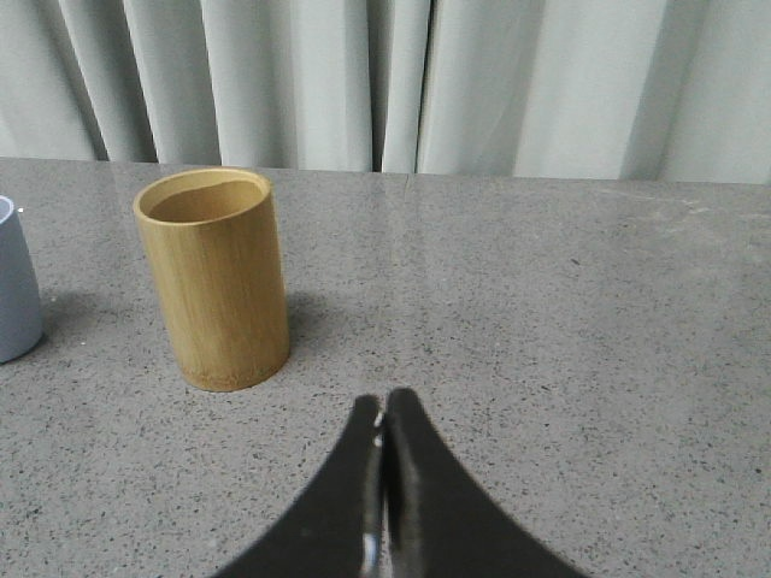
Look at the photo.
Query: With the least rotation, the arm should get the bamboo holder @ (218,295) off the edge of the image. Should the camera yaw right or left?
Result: Right
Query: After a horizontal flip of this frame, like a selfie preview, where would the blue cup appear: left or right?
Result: Right
